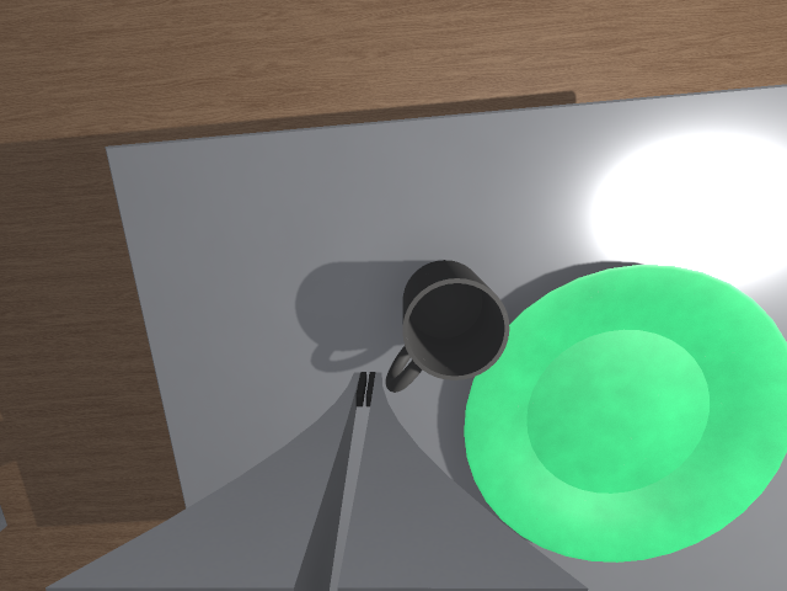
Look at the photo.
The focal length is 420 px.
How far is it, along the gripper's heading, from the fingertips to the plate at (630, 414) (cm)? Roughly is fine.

19

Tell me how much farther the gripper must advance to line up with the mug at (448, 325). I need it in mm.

189

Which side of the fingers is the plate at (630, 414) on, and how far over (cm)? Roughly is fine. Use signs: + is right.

+21

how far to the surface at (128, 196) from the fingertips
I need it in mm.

288

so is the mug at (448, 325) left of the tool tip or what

no

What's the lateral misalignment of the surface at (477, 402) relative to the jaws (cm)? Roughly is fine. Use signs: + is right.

+8

